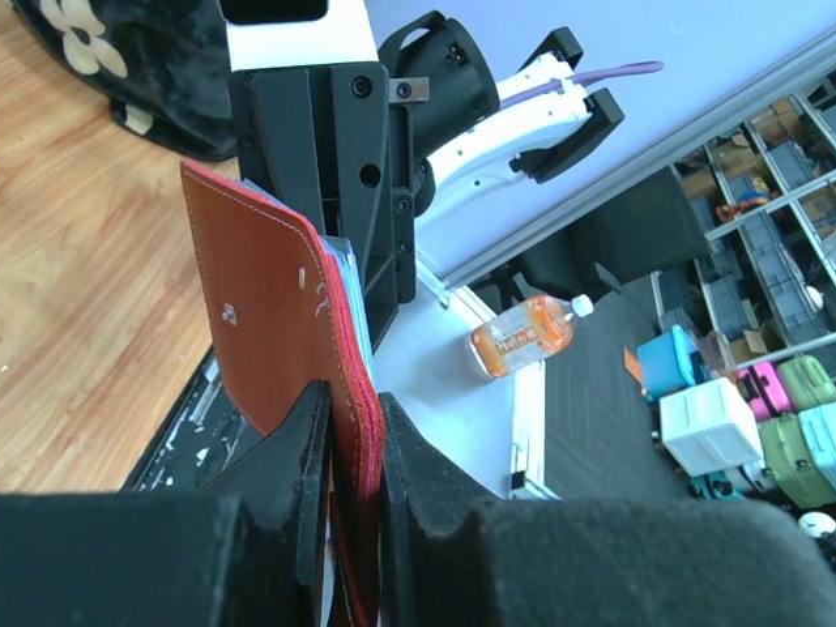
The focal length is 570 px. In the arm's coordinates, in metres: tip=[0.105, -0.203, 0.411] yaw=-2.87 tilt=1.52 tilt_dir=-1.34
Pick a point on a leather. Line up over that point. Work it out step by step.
Leather: pixel (273, 290)
Where the gripper would land: (7, 592)
Gap right in the image ≈ -0.026 m, after correcting for the viewing angle (in raw pixels, the point is right of the landing spot)
Gap up in the image ≈ 0.022 m
Image right, in the arm's axes = (cos(yaw), sin(yaw)) = (cos(-2.87), sin(-2.87)) = (-0.963, -0.268)
Image up, in the arm's axes = (-sin(yaw), cos(yaw)) = (0.268, -0.963)
Move = gap right × image right + gap up × image up = -0.026 × (-0.963, -0.268) + 0.022 × (0.268, -0.963) = (0.031, -0.014) m
New position = tip + move = (0.105, -0.203) + (0.031, -0.014) = (0.136, -0.217) m
Distance to move = √(0.031² + (-0.014)²) = 0.034 m
Lined up already (within 0.02 m)? 0.034 ≥ 0.02, so no
